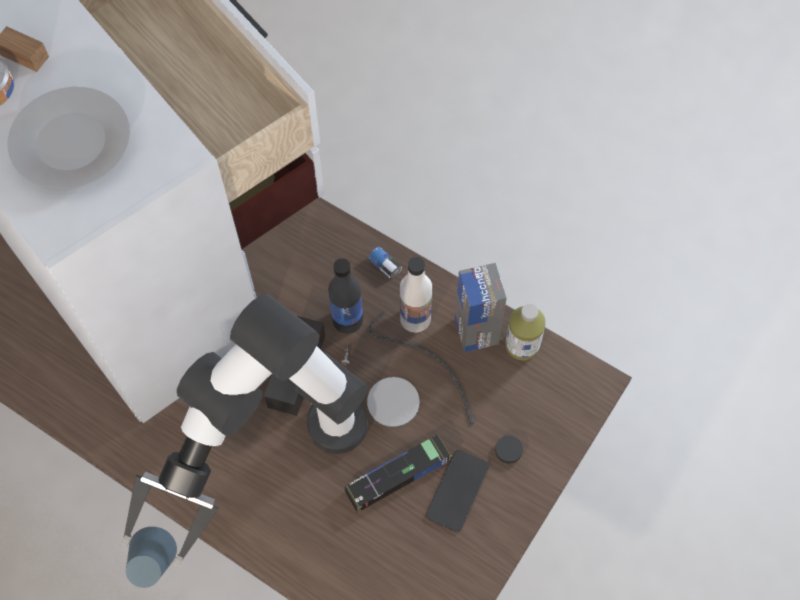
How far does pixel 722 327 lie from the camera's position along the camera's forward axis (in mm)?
3127

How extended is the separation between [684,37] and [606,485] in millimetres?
1451

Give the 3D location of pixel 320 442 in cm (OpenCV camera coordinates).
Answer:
(-14.6, 26.2, 213.2)

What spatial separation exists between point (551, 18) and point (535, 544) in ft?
5.379

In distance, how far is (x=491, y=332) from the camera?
219.0 cm

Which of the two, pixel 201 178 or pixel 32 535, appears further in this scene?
pixel 32 535

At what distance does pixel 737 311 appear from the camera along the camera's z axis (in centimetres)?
314.8

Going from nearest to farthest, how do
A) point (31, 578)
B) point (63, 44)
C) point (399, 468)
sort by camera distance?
1. point (63, 44)
2. point (399, 468)
3. point (31, 578)

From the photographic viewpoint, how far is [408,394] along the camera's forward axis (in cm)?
220.4

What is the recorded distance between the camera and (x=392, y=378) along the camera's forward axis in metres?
2.218

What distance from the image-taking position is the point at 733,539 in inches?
113.31

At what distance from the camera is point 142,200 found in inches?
65.28

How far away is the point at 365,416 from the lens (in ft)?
7.067

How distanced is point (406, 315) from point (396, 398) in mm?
158

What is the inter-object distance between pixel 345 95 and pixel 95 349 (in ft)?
5.777

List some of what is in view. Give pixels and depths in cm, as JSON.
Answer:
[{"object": "cap", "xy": [508, 449], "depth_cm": 214.4}, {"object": "box", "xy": [397, 473], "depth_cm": 210.6}]

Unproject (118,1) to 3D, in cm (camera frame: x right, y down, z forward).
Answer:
(-48.7, -51.6, 200.9)

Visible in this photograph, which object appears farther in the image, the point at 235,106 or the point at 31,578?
the point at 31,578
